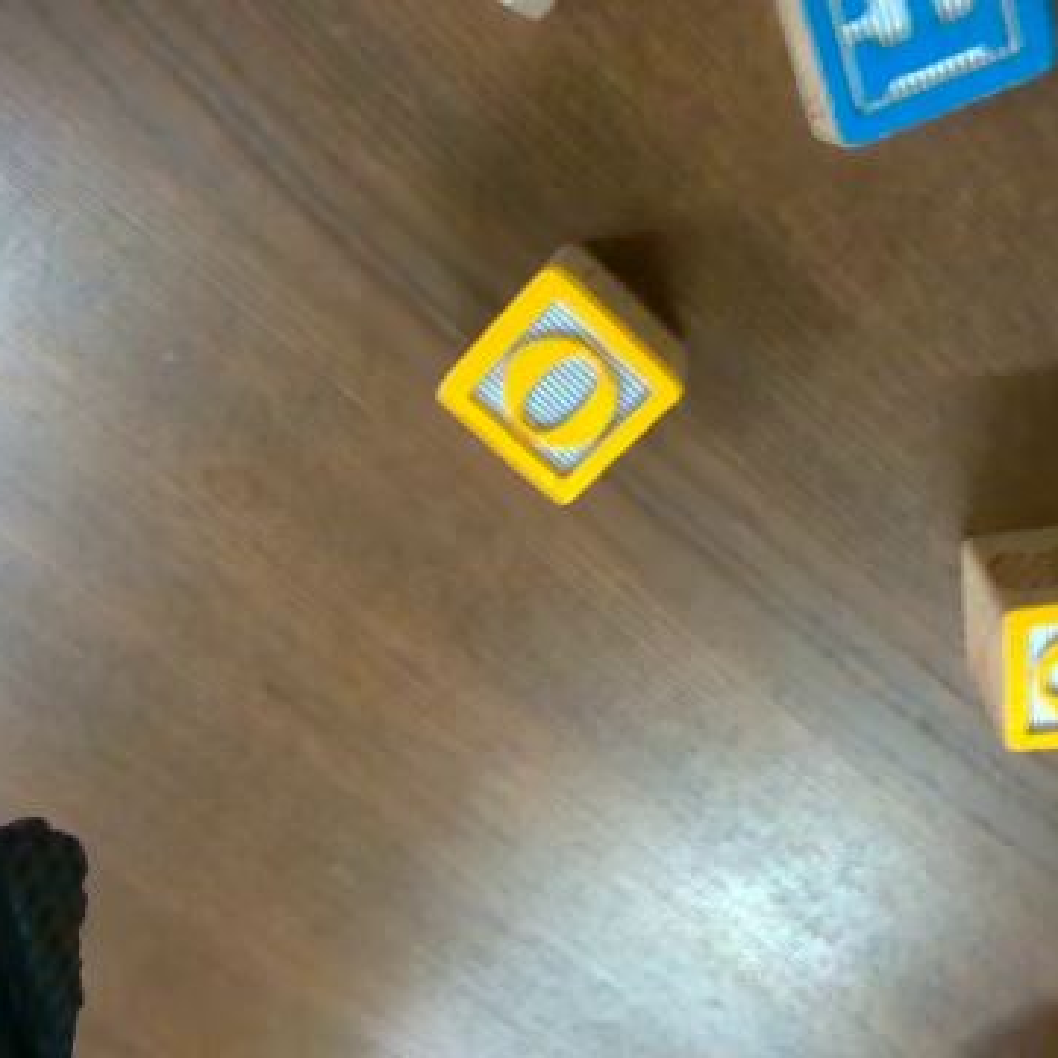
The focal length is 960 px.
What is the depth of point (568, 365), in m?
0.16
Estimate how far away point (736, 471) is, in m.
0.19
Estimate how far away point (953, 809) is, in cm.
21.8
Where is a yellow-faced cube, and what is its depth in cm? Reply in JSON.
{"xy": [559, 386], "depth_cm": 15.9}
